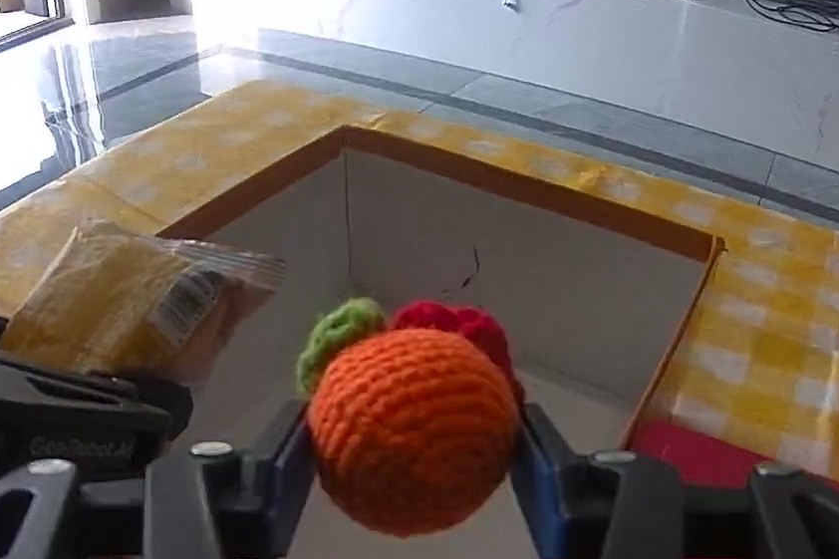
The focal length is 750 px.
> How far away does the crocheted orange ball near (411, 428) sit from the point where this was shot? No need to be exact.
Around 11 centimetres.
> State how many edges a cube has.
12 edges
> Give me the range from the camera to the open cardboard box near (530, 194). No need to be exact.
Around 35 centimetres.
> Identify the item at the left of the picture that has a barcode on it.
A plastic packet
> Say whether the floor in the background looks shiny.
Yes, it's shiny.
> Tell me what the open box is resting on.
A yellow-and-white checked cloth
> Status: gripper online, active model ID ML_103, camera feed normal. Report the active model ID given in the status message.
ML_103
